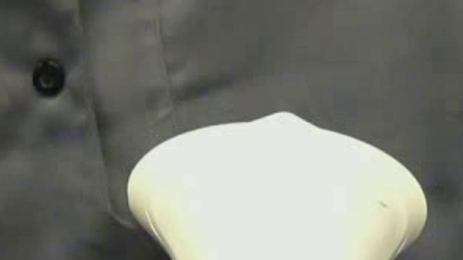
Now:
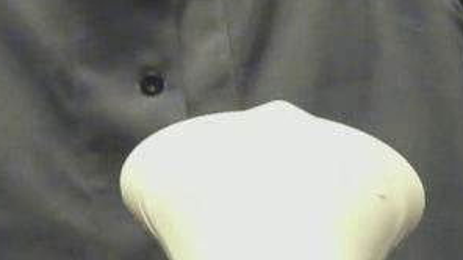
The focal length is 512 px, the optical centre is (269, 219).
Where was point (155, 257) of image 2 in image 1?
[18, 131]
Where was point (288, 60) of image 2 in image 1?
out of view
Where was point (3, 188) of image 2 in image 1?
out of view
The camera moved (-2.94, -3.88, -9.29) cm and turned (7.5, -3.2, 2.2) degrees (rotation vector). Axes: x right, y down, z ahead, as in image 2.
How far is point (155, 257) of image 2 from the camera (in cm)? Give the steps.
In image 1: (18, 131)
Lens distortion: too large to triangulate
Depth ~ 30.2 cm
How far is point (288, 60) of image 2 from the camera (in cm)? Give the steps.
In image 1: out of view, so can't triangulate
Depth ~ 31.3 cm
